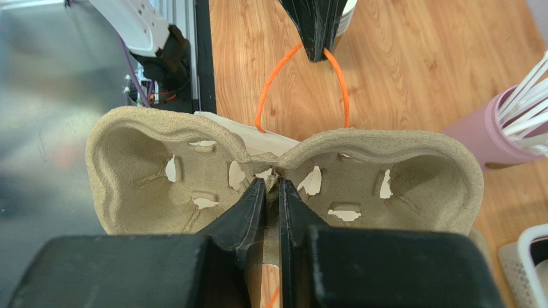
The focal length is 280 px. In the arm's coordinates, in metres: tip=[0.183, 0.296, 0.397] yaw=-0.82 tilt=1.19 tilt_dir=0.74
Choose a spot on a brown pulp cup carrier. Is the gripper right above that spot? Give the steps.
Brown pulp cup carrier: pixel (192, 170)
Where the gripper would land: (270, 224)
Offset right in the picture ≈ -0.054 m
Offset up in the picture ≈ 0.019 m
Picture right, in the arm's axes = (cos(yaw), sin(yaw)) = (cos(-0.82), sin(-0.82)) = (0.682, -0.731)
Picture up, in the arm's axes = (-sin(yaw), cos(yaw)) = (0.731, 0.682)
Move = offset right · picture right + offset up · picture up = -0.054 · (0.682, -0.731) + 0.019 · (0.731, 0.682) = (-0.023, 0.052) m
Target = tip + move = (0.183, 0.296) + (-0.023, 0.052) = (0.160, 0.348) m
Distance to move = √((-0.023)² + 0.052²) = 0.057 m
Lined up (within 0.02 m)? 0.057 ≥ 0.02, so no
